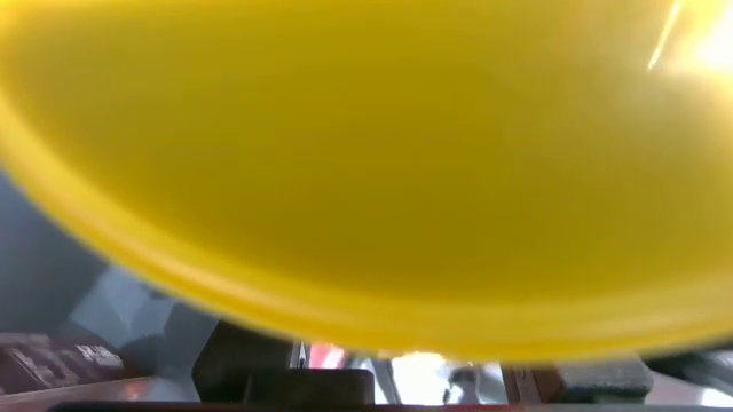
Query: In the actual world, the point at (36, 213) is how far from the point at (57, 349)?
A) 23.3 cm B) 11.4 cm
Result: B) 11.4 cm
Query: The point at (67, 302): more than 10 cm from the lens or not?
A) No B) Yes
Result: B) Yes
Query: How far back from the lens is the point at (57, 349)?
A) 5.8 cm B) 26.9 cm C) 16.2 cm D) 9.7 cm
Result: C) 16.2 cm
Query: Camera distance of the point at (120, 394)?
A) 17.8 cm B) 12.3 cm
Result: A) 17.8 cm
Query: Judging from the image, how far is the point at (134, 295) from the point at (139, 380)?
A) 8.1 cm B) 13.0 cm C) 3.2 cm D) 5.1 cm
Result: D) 5.1 cm
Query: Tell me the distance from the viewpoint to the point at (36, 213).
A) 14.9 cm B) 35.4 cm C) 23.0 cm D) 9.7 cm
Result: C) 23.0 cm
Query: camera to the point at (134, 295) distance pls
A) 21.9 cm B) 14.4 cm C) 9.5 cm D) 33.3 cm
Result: A) 21.9 cm
